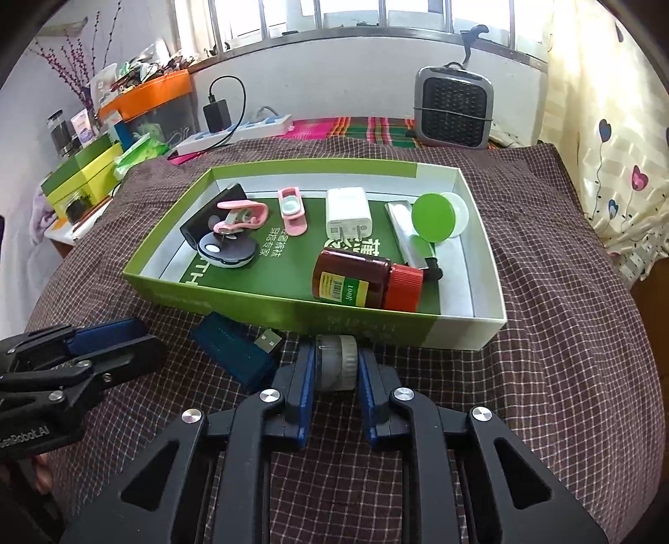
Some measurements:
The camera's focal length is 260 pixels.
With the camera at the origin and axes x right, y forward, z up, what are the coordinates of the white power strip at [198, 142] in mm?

[-274, 420, 283]

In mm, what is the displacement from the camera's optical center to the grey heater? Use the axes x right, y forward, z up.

[168, 260, 251]

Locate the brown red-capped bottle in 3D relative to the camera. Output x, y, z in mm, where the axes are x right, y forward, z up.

[7, 128, 1]

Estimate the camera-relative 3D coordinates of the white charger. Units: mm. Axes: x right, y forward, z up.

[11, 180, 53]

